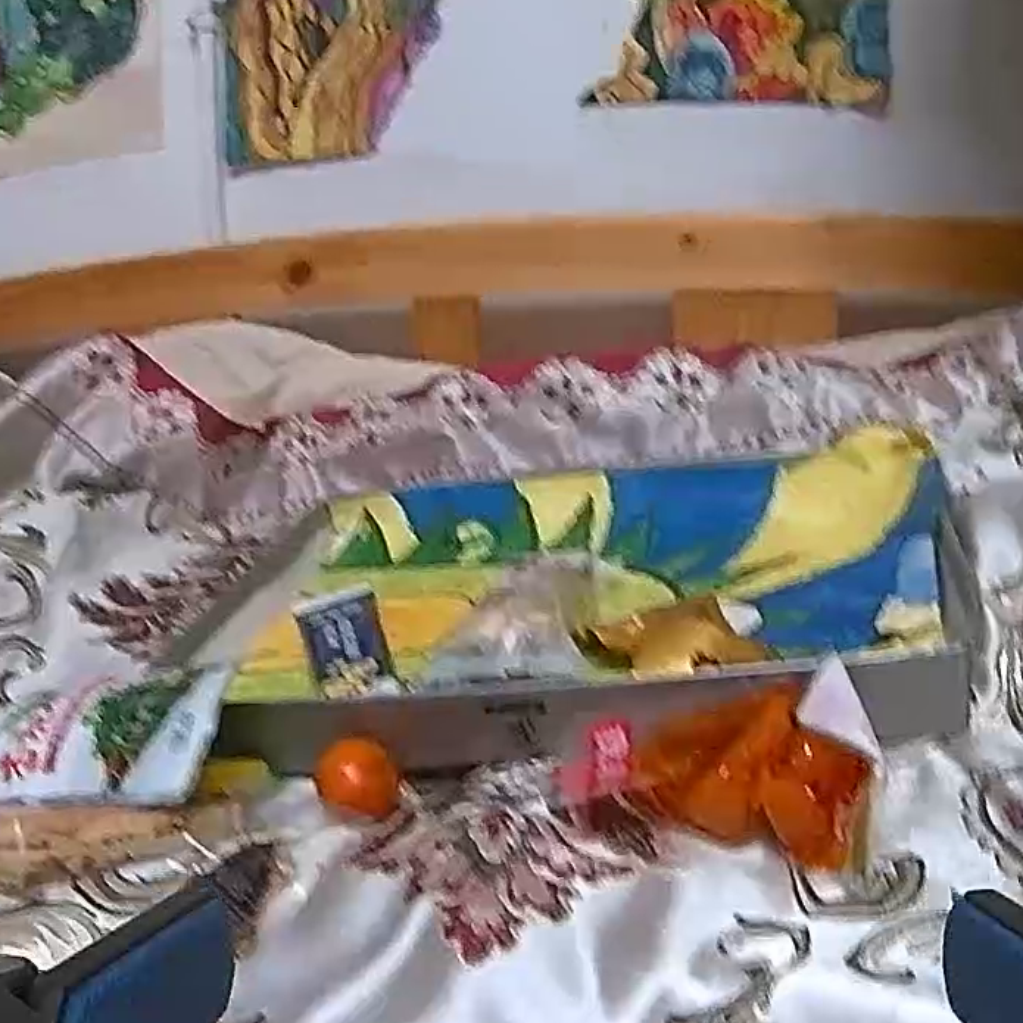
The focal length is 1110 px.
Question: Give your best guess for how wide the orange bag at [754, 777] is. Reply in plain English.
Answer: Just about 5 cm.

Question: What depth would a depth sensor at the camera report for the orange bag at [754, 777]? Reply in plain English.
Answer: About 36 cm.

